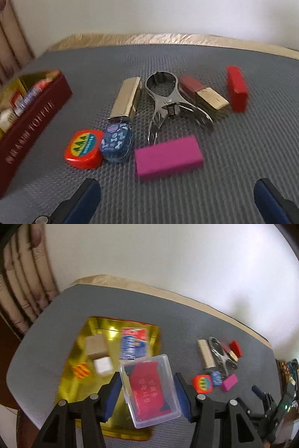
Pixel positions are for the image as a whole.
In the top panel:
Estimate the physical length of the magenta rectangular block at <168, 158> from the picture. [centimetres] 6.8
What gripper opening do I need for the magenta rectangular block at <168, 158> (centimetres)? 3.5
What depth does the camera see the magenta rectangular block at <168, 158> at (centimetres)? 18.8
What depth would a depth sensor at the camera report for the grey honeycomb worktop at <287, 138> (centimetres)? 21.6
